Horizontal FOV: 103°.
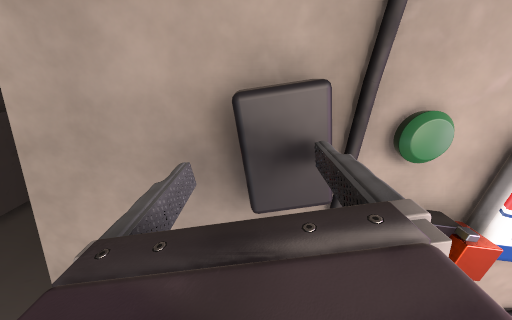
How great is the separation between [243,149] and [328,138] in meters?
0.08

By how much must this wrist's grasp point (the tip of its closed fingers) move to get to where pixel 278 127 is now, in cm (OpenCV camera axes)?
(2.3, -3.4, 0.2)

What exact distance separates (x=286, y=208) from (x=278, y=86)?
0.406 feet

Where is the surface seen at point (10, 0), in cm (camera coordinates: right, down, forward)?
(-21.9, -14.2, 18.3)

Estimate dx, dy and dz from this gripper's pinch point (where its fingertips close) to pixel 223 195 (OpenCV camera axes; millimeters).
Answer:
(-39, 41, 78)

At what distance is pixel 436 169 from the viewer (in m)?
0.26

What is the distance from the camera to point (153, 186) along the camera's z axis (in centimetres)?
14.5

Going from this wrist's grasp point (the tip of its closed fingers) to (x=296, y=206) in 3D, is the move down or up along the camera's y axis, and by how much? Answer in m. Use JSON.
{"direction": "down", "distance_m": 0.046}

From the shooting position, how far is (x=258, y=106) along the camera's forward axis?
0.590ft

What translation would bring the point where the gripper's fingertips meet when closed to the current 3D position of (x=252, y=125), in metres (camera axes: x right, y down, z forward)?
(-0.001, -0.035, 0.000)

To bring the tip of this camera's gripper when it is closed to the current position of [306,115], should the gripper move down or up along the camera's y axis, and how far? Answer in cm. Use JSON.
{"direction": "up", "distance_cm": 4.4}

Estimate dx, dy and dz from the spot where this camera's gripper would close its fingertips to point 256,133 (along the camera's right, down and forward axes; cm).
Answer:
(0.3, -2.8, 0.3)

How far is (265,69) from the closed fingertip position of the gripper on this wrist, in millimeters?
100

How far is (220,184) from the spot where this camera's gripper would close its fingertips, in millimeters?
87

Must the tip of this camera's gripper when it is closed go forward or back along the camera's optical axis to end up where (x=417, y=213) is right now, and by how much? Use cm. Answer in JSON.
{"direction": "back", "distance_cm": 10.9}

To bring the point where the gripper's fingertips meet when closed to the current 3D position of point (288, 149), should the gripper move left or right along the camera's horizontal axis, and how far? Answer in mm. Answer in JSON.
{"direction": "right", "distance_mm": 33}

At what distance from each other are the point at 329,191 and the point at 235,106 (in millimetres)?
128

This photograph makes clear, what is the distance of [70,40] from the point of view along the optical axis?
196 mm

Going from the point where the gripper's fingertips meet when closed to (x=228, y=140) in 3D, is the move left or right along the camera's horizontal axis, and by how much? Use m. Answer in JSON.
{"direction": "left", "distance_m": 0.029}

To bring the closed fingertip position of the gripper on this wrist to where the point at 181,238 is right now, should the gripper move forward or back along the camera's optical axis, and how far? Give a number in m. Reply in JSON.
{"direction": "back", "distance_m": 0.114}
